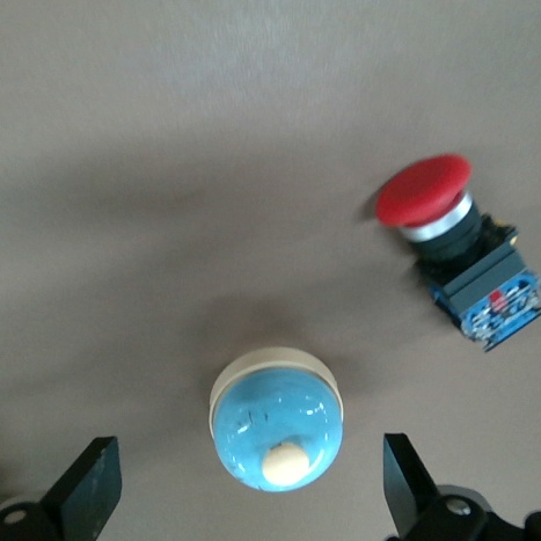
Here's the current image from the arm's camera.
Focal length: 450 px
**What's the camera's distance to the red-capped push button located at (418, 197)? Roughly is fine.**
Estimated at 0.16 m.

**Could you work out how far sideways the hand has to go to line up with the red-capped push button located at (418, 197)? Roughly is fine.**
It's 0.06 m to the right.

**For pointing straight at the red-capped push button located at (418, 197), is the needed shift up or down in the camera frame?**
Shift up, then it points at the red-capped push button located at (418, 197).

